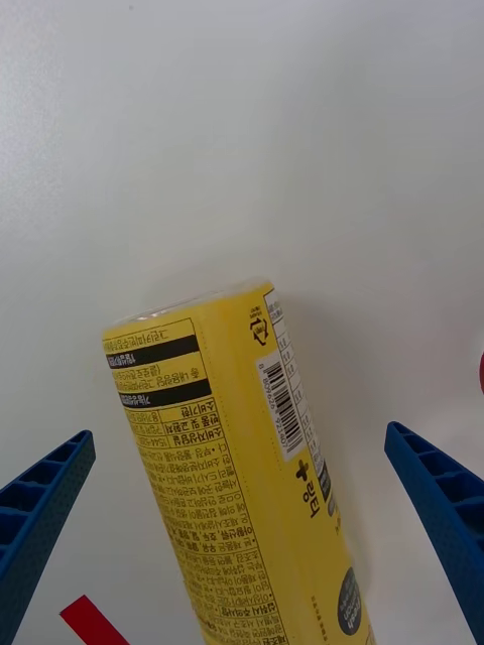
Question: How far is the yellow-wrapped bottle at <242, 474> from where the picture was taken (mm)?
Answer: Looks like 117 mm.

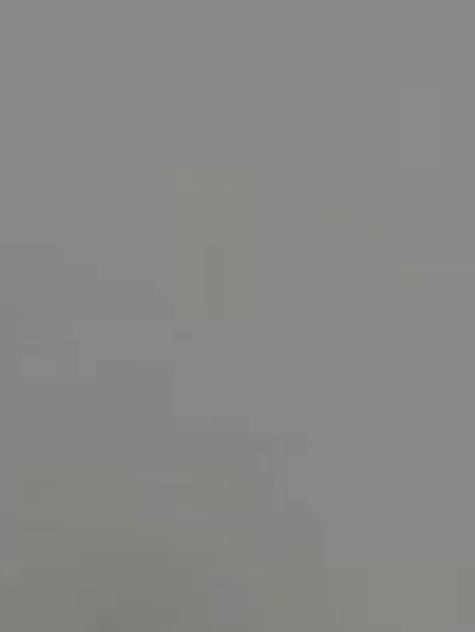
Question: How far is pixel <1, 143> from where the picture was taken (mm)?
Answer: Looks like 367 mm.

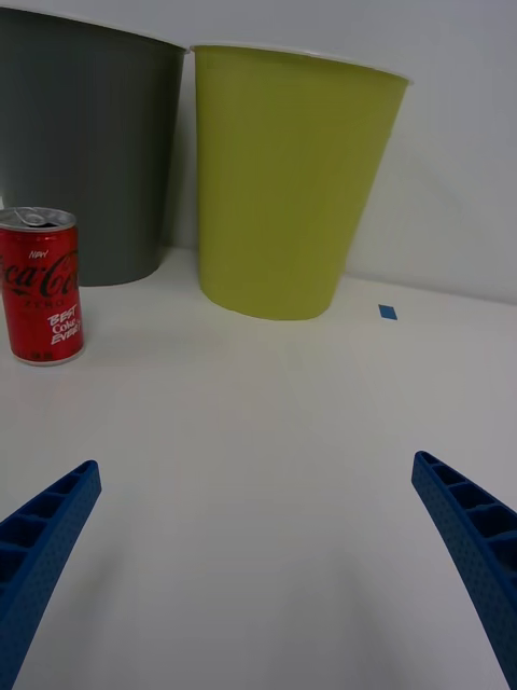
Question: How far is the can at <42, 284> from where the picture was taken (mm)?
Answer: Looks like 280 mm.

